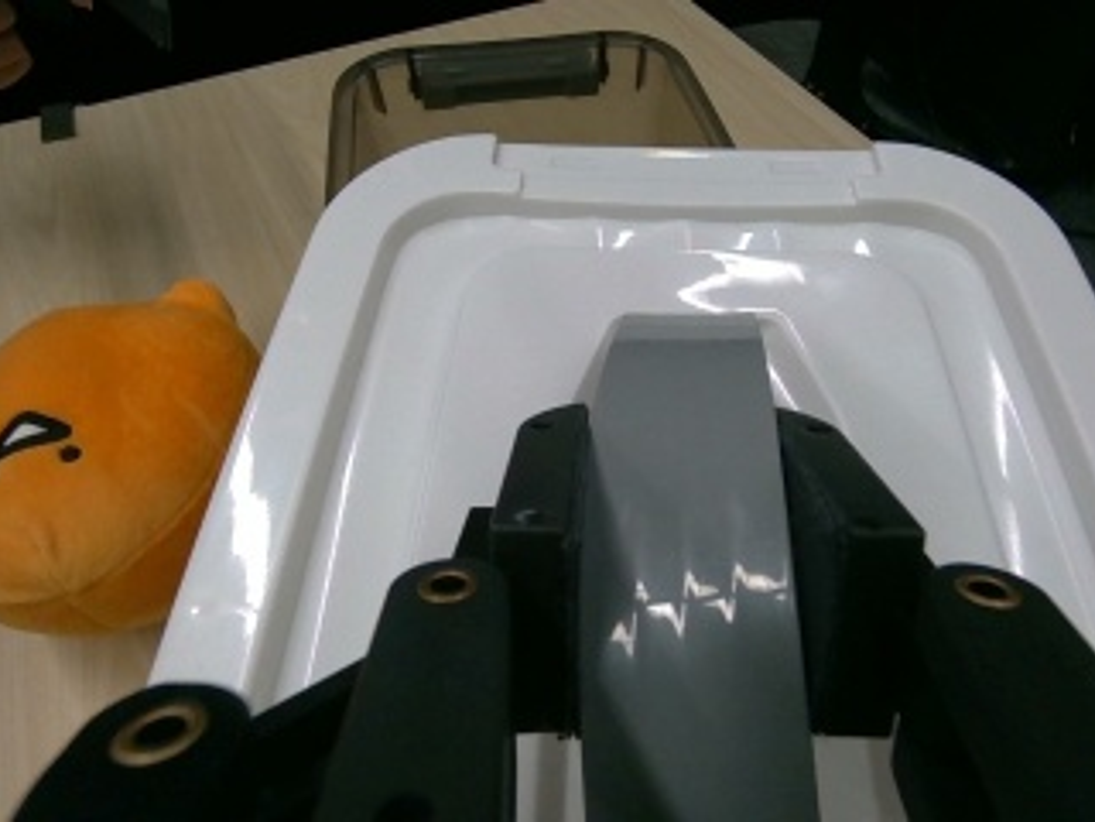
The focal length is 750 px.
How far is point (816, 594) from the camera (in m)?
0.08
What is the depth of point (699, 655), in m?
0.08
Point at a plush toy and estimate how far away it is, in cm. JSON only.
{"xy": [73, 467], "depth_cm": 24.8}
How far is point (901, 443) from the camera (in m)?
0.13
